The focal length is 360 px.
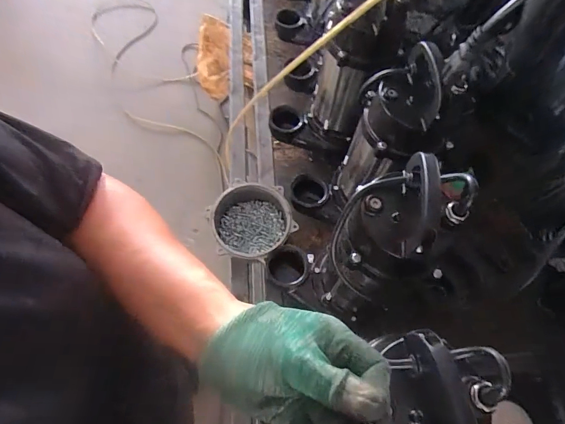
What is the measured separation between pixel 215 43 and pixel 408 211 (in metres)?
1.655

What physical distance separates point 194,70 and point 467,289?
5.925 feet

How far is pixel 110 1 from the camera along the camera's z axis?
2354 mm

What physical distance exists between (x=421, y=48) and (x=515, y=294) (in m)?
0.507

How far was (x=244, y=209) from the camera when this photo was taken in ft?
2.440

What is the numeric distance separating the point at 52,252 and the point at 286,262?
425 mm

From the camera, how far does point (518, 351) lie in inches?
26.34

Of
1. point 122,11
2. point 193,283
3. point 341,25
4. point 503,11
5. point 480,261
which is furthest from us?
point 122,11

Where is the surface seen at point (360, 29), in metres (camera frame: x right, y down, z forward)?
(0.119, -0.277, 0.549)

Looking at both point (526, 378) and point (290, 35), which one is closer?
point (526, 378)

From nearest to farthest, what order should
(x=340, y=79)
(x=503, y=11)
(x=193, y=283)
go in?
(x=193, y=283) → (x=503, y=11) → (x=340, y=79)

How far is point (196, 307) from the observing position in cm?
28.7

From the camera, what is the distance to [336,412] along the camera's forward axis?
9.23 inches

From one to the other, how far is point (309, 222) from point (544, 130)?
58.2 centimetres

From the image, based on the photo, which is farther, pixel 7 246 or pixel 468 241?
pixel 468 241

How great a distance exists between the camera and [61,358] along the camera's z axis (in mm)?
248

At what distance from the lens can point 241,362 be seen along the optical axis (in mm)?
248

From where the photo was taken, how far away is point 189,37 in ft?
6.672

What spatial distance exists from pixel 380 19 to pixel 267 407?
0.529 meters

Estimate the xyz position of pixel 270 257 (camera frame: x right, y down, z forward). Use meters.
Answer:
(-0.022, 0.082, 0.646)

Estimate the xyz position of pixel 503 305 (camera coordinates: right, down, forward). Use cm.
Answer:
(42.7, 18.0, 69.8)

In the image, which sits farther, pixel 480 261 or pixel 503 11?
pixel 480 261

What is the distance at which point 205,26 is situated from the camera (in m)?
1.756
